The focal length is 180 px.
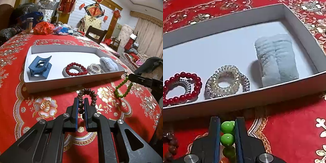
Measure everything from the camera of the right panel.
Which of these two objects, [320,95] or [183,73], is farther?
[183,73]

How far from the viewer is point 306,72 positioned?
9.49 inches

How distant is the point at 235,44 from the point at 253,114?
154 millimetres

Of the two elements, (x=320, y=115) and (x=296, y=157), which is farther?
(x=320, y=115)

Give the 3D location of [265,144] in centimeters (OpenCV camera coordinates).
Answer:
(2.3, 6.5, 18.3)

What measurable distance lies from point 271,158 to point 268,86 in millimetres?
134

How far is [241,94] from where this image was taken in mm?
193

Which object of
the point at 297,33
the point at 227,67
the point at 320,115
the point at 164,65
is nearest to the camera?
the point at 320,115

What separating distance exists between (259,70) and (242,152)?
0.537 ft

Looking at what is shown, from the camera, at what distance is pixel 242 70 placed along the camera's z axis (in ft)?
0.88

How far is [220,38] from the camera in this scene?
34.7 cm

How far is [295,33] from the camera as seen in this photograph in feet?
1.00

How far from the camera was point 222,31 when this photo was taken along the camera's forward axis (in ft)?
1.20

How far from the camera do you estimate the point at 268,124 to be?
19.9 cm

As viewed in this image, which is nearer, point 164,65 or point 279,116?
point 279,116

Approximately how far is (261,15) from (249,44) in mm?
82

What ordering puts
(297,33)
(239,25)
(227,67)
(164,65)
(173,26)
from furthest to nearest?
(173,26) → (239,25) → (164,65) → (297,33) → (227,67)

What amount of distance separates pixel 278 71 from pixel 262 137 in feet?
0.25

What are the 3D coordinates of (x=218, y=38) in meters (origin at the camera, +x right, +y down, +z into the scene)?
(-0.051, -0.083, 0.349)

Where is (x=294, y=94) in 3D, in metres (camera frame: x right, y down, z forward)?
(0.059, 0.016, 0.207)

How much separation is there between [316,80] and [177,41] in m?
0.30

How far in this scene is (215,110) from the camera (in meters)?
0.21

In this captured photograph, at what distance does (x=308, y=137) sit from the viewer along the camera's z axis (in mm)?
177
